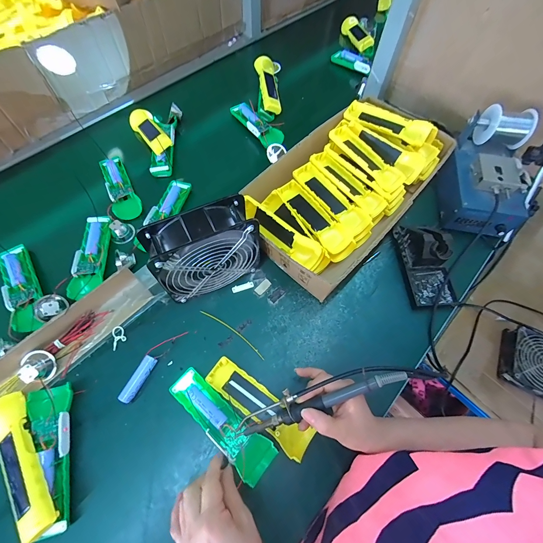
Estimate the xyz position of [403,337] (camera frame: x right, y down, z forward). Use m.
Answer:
(0.214, 0.108, 0.455)

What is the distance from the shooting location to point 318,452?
1.276ft

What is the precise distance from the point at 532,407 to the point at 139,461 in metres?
0.763

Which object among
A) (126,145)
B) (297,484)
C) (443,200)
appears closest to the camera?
(297,484)

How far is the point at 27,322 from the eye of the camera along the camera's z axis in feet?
1.394

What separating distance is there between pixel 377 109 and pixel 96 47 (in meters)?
0.626

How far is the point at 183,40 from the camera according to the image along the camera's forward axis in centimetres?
75.2

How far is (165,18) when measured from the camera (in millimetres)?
691

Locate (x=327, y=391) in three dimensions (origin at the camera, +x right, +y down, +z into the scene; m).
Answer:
(0.065, 0.142, 0.329)

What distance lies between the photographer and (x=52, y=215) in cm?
76.7

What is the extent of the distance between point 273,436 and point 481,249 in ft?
1.648

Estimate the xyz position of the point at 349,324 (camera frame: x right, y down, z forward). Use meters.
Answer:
(0.129, 0.088, 0.459)

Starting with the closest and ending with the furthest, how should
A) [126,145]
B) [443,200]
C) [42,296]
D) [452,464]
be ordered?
[452,464]
[42,296]
[443,200]
[126,145]

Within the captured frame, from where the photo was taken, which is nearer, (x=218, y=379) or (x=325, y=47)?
(x=218, y=379)

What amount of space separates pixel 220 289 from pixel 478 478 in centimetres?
38.5

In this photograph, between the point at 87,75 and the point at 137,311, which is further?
the point at 87,75

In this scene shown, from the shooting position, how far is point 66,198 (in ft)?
2.528

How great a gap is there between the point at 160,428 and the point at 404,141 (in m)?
0.641

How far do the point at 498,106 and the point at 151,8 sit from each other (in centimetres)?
77.2

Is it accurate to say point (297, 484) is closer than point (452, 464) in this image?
No

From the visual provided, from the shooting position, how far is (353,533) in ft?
0.806

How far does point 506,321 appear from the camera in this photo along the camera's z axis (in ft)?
2.125

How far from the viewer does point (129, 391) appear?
0.387 metres
